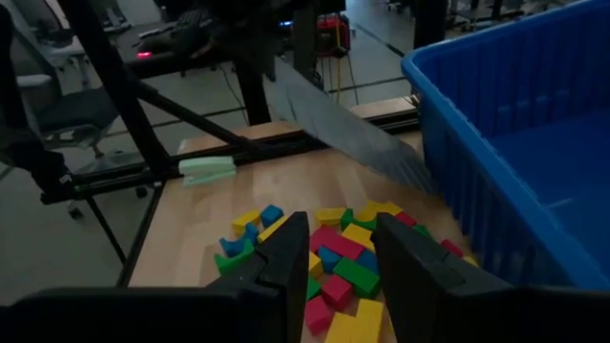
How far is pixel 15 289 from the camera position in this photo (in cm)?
144.8

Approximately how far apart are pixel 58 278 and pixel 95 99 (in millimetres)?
952

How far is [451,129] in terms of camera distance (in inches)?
12.50

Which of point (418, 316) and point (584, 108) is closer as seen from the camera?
point (418, 316)

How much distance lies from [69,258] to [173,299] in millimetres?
1969

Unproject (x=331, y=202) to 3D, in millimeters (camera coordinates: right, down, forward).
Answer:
(50, 57, 574)

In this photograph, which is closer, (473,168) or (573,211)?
(473,168)

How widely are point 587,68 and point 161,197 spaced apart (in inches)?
31.96

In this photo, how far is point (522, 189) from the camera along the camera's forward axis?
22.9 centimetres

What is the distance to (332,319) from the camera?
1.239 ft

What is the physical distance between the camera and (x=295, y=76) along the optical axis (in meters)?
0.397

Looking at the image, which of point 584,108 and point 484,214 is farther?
point 584,108

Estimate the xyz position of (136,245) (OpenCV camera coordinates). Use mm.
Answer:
(-302, 133, 557)

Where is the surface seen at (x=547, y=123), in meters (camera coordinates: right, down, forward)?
(0.433, -0.086, 0.546)

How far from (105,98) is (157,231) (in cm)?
153.3

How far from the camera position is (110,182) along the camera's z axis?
72.5cm

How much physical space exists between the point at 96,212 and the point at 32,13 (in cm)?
498.5

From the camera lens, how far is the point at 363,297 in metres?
0.400

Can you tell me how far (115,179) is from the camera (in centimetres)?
73.4

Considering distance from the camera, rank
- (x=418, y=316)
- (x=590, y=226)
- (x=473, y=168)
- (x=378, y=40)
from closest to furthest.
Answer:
(x=418, y=316), (x=473, y=168), (x=590, y=226), (x=378, y=40)

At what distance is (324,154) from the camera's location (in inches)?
27.77

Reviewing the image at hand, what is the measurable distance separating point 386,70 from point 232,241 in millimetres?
2904

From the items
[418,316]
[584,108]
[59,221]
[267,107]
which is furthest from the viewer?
[59,221]
